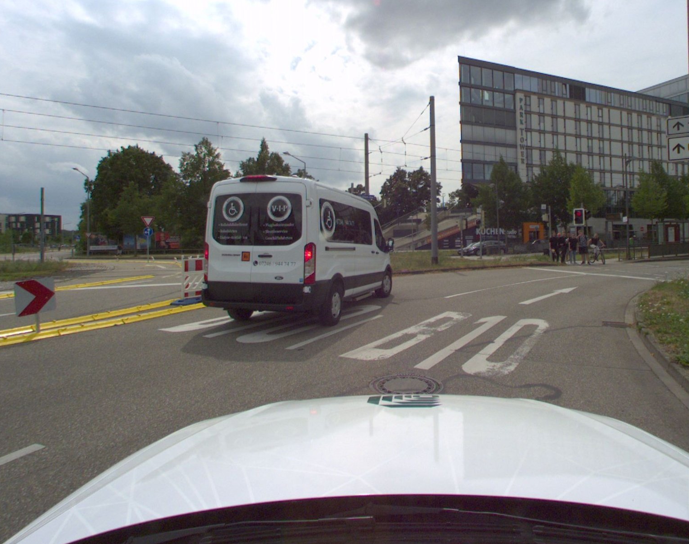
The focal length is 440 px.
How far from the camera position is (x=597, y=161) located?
72.0 meters

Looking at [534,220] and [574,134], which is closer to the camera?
[534,220]

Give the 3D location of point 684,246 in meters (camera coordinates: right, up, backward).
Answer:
(22.43, 1.57, -26.30)

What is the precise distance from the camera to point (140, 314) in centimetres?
963

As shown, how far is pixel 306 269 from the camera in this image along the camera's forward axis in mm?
6806

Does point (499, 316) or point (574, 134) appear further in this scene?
point (574, 134)

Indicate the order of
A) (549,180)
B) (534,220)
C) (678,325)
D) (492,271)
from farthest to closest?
(534,220), (549,180), (492,271), (678,325)

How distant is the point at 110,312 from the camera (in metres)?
9.97

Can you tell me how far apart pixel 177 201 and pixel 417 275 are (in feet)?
123

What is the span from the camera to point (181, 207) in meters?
47.2

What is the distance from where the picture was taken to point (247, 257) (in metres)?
6.94

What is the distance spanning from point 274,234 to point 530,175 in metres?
57.9

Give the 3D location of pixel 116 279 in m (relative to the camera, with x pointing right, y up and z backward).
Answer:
(-8.69, -0.18, -18.38)

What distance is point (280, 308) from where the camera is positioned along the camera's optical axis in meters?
6.87

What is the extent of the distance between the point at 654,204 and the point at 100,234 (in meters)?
73.5

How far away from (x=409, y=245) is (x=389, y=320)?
179 feet

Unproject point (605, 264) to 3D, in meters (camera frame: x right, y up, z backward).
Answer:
(14.18, 0.35, -22.22)

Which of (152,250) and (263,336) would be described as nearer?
(263,336)

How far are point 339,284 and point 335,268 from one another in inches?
16.3

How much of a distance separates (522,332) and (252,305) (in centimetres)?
439

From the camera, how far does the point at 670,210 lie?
57.7 m

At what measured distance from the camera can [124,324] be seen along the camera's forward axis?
328 inches

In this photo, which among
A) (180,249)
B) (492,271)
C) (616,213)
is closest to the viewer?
(492,271)
